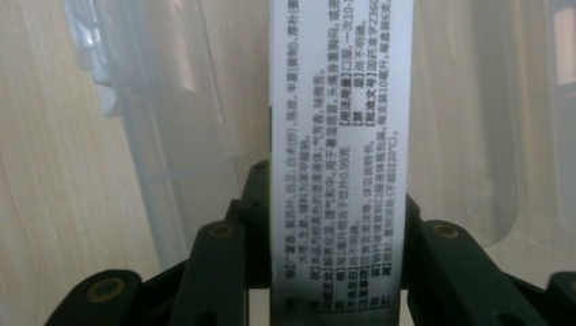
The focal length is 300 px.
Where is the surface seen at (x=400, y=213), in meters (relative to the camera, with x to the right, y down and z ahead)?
(0.026, 0.012, 0.068)

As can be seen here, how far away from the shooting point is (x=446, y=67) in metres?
0.182

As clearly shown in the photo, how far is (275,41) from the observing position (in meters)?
0.061

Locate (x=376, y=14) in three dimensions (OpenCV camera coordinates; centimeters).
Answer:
(1.9, -3.1, 6.2)

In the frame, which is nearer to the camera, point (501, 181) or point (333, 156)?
point (333, 156)

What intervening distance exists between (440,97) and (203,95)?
14.9 cm

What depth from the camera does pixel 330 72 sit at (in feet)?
0.204

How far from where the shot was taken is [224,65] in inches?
7.12

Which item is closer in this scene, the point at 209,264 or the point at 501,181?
the point at 209,264

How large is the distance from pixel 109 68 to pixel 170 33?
44mm

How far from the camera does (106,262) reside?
197 mm

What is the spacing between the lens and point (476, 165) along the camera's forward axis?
7.53 inches

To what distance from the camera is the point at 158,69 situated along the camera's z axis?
0.593 ft

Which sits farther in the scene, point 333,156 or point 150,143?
point 150,143

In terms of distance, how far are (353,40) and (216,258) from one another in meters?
0.055

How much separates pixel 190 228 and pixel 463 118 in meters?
0.190

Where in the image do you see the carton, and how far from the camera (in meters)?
[340,136], 0.064 meters

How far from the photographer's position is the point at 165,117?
18.5 cm
